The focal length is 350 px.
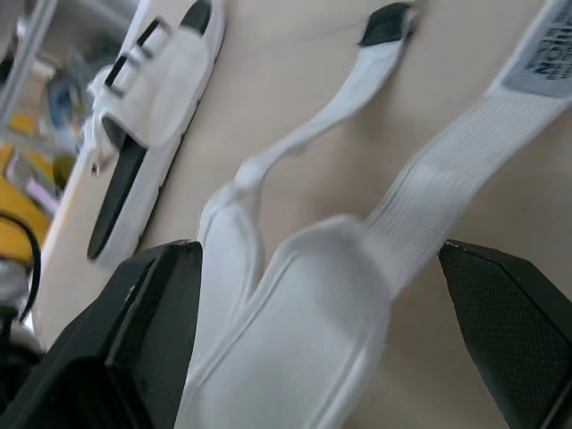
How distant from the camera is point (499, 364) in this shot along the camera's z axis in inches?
2.86

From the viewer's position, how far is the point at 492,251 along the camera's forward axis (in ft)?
0.267

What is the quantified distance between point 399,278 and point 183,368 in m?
0.059

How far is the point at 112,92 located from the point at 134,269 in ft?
0.812

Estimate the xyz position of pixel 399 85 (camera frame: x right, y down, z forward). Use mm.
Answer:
(49, -57, 154)

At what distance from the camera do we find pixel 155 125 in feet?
0.960

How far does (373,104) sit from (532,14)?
64 millimetres

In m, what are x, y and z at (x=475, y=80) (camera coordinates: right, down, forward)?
(0.068, -0.049, 0.126)

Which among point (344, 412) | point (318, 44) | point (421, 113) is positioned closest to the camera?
point (344, 412)

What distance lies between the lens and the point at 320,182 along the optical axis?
0.169 metres

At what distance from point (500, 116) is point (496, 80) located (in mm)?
16

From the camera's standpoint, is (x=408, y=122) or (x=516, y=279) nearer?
(x=516, y=279)

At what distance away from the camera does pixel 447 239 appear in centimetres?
10.0

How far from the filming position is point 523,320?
65mm

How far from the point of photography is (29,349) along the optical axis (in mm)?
224

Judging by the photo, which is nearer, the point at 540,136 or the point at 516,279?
the point at 516,279

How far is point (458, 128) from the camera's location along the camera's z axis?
0.122m

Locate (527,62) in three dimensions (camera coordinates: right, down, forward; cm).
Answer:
(7.9, -5.1, 11.5)

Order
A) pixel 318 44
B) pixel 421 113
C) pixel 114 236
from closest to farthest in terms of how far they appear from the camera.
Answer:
pixel 421 113
pixel 318 44
pixel 114 236

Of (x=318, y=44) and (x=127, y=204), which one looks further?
(x=127, y=204)

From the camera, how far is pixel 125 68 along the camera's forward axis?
0.271 metres

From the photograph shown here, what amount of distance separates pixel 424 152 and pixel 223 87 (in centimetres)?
20.6

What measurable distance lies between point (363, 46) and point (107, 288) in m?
0.163
